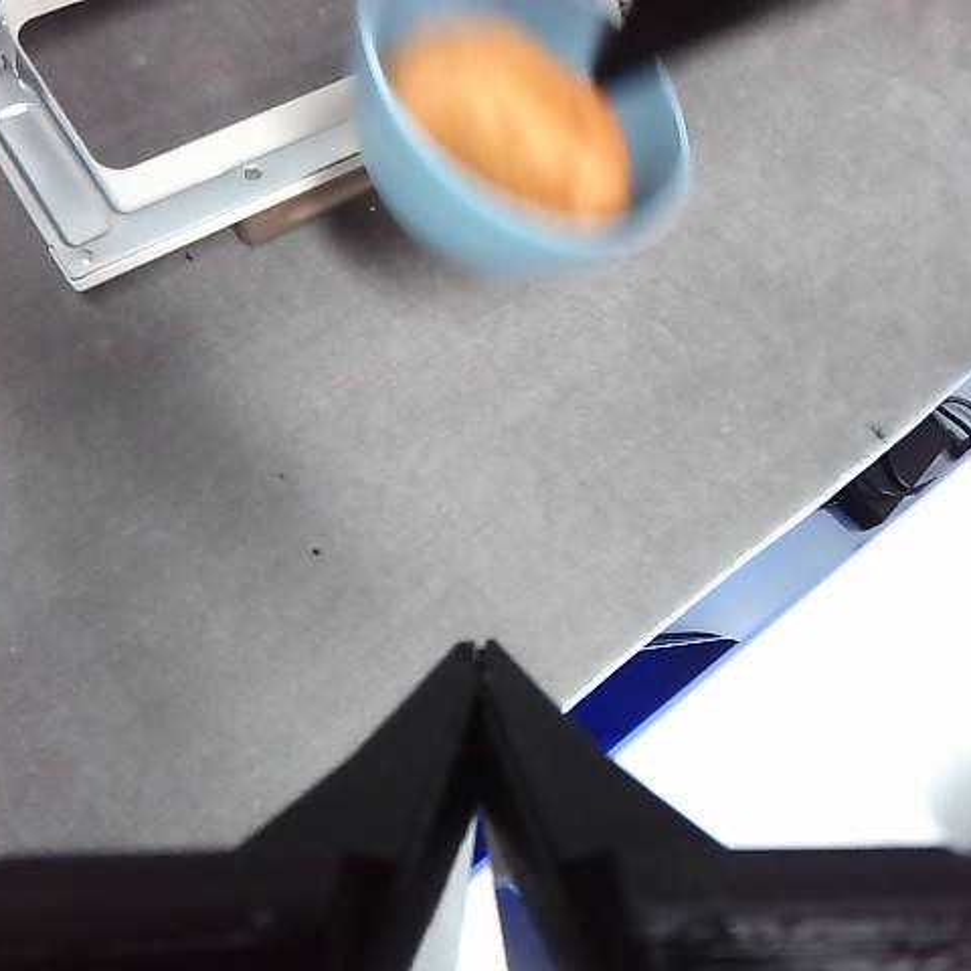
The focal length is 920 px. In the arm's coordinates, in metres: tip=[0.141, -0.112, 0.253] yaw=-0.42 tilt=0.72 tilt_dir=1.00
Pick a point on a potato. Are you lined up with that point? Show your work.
Potato: pixel (512, 116)
Where the gripper would land if it went straight down: (397, 786)
Error right in the picture ≈ 0.027 m
Error up in the picture ≈ 0.216 m
Picture right, in the arm's axes = (cos(yaw), sin(yaw)) = (cos(-0.42), sin(-0.42)) = (0.913, -0.408)
Picture up, in the arm's axes = (-sin(yaw), cos(yaw)) = (0.408, 0.913)
Move = error right × picture right + error up × picture up = 0.027 × (0.913, -0.408) + 0.216 × (0.408, 0.913) = (0.113, 0.186) m
Target = tip + move = (0.141, -0.112) + (0.113, 0.186) = (0.254, 0.074) m
Distance to move = √(0.113² + 0.186²) = 0.218 m
Lined up (within 0.02 m)? 0.218 ≥ 0.02, so no
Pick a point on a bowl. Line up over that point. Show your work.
Bowl: pixel (524, 195)
Where the gripper would land if it went straight down: (397, 786)
Error right in the picture ≈ 0.032 m
Error up in the picture ≈ 0.190 m
Picture right, in the arm's axes = (cos(yaw), sin(yaw)) = (cos(-0.42), sin(-0.42)) = (0.913, -0.408)
Picture up, in the arm's axes = (-sin(yaw), cos(yaw)) = (0.408, 0.913)
Move = error right × picture right + error up × picture up = 0.032 × (0.913, -0.408) + 0.190 × (0.408, 0.913) = (0.107, 0.160) m
Target = tip + move = (0.141, -0.112) + (0.107, 0.160) = (0.248, 0.048) m
Distance to move = √(0.107² + 0.160²) = 0.192 m
Lined up before moving (within 0.02 m)? 0.192 ≥ 0.02, so no
